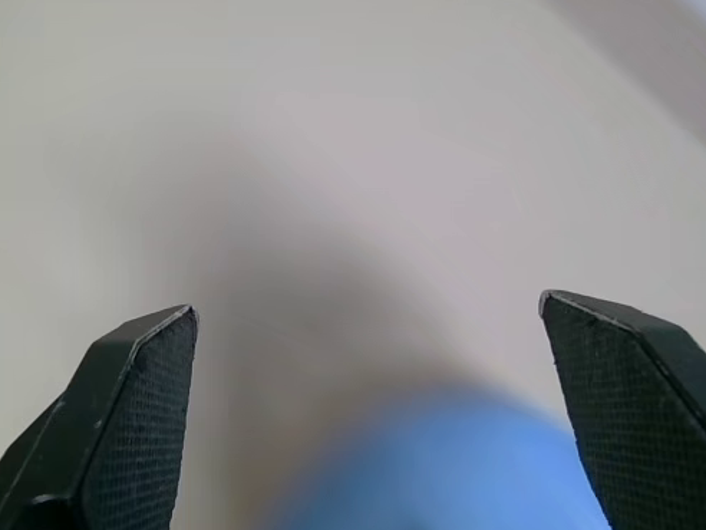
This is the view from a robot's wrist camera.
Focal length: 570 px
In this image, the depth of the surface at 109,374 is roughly 6.8 centimeters.
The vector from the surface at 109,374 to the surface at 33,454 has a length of 1.3 centimeters.
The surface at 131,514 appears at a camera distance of 6.6 centimeters.
